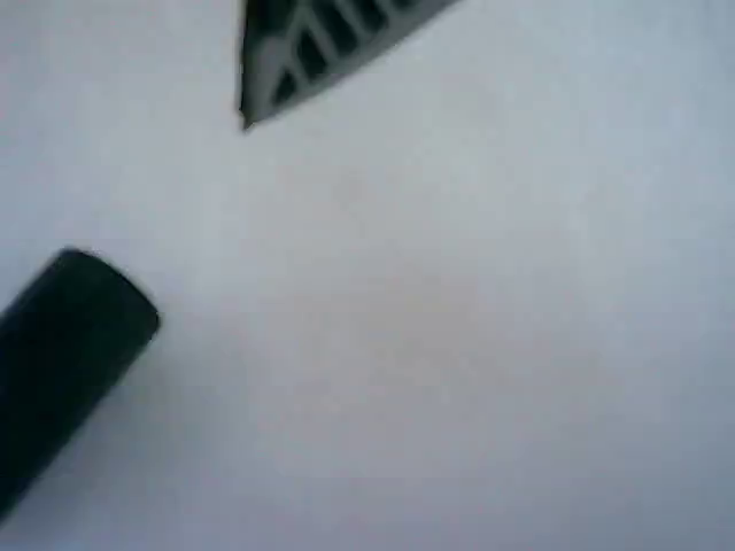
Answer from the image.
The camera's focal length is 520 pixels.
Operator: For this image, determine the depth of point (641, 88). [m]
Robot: 0.170 meters
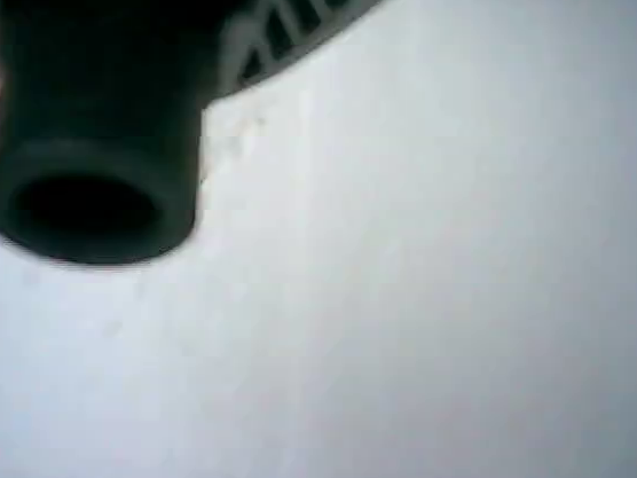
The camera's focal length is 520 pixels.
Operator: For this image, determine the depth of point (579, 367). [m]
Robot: 0.263 meters
